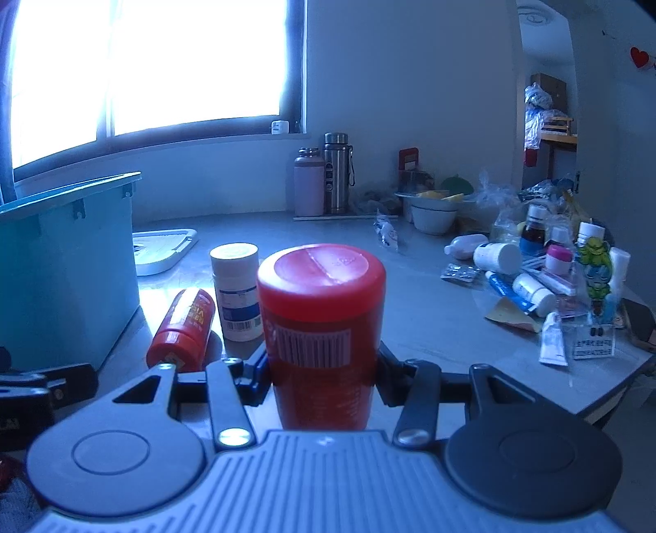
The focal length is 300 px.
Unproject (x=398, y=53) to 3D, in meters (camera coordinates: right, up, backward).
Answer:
(0.229, 0.709, -0.769)

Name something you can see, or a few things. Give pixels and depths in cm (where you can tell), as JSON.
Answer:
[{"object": "bowl", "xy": [432, 211], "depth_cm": 66.2}, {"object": "white bin lid", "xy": [164, 250], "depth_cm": 52.5}, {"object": "red canister", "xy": [322, 328], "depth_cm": 8.6}, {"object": "teal bin", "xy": [62, 267]}]

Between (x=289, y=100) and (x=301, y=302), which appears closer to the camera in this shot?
(x=301, y=302)

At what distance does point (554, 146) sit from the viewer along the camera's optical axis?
10.827 ft

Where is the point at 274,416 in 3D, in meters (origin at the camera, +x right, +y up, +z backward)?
(-0.040, -0.107, -0.211)

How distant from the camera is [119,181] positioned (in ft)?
0.83

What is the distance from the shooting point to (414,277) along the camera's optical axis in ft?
1.50

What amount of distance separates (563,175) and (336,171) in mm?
4362

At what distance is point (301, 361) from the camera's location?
92mm

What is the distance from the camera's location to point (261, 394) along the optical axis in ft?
0.32

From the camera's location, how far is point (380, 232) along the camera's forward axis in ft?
2.12

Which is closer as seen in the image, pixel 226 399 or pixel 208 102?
pixel 226 399

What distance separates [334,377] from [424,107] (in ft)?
3.28

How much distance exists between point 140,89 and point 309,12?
661mm

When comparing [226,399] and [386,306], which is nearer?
[226,399]

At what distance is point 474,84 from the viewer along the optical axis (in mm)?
839

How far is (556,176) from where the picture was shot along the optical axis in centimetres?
347.2

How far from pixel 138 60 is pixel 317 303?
1.26 m
